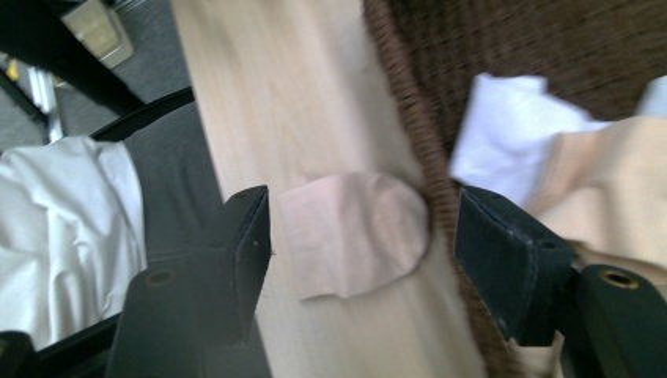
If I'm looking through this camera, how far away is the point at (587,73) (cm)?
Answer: 23.6
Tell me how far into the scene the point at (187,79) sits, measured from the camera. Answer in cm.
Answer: 114.7
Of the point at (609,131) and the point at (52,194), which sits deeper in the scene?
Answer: point at (52,194)
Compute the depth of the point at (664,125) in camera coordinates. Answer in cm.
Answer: 17.9
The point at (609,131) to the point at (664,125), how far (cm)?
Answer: 2.2
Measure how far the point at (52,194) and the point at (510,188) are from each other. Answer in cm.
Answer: 39.8
